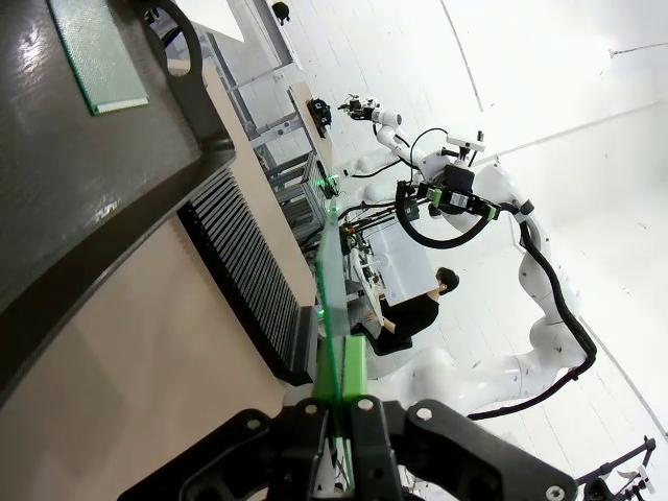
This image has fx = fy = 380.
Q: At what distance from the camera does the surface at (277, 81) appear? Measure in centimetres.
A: 350.7
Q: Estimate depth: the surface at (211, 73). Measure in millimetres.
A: 684
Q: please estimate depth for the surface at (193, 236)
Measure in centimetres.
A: 43.7
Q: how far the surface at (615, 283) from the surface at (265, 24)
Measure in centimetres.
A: 434.5
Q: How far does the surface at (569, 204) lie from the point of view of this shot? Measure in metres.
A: 4.370
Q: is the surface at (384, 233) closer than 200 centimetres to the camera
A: No.
